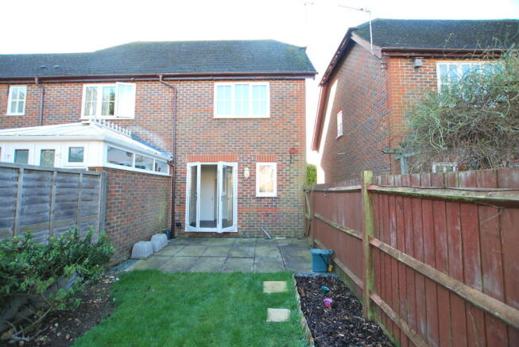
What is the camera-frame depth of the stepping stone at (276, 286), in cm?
347.3
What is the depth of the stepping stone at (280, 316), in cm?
277.6
